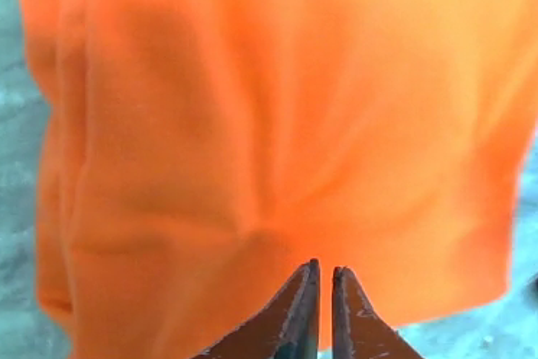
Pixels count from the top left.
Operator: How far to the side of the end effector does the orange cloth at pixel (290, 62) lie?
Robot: 0.013 m left
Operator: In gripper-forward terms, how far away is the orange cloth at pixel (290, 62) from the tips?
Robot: around 0.067 m
